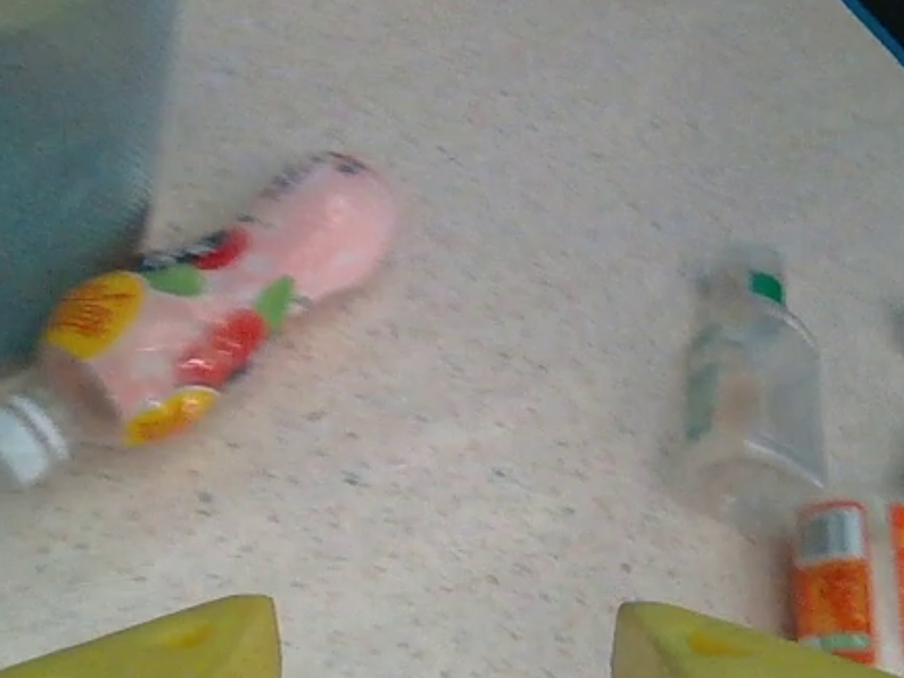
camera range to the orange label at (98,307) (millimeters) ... 298
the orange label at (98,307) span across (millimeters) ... 38
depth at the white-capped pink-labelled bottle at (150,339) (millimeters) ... 299
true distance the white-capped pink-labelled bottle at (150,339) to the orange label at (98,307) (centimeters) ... 2
